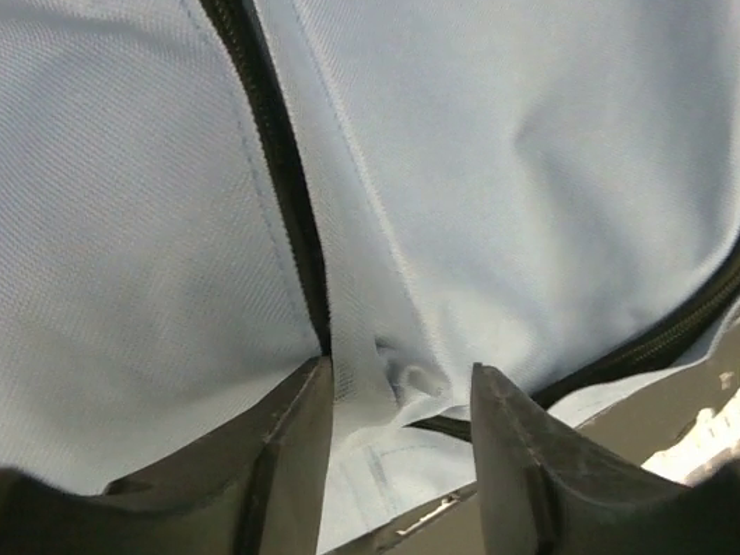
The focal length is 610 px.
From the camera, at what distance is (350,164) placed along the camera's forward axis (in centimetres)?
19.1

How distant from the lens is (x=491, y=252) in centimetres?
22.5

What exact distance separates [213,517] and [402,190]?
158mm

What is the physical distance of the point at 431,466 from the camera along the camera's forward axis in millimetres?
246

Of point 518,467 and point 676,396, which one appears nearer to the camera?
point 518,467

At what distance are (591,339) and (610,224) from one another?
1.80 inches

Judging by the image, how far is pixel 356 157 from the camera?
19.2 cm

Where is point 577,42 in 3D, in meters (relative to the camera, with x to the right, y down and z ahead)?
(0.077, -0.087, 0.222)

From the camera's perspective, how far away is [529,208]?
228mm

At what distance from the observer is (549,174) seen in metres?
0.23

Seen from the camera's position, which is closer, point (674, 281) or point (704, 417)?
point (674, 281)

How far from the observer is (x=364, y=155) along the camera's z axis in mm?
195

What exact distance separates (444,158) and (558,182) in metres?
0.05

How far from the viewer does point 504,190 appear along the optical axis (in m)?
0.23

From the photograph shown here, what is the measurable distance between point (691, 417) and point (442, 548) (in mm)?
159

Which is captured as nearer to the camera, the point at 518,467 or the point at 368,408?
the point at 518,467

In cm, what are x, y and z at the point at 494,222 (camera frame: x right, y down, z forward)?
(4.7, -2.0, 22.5)
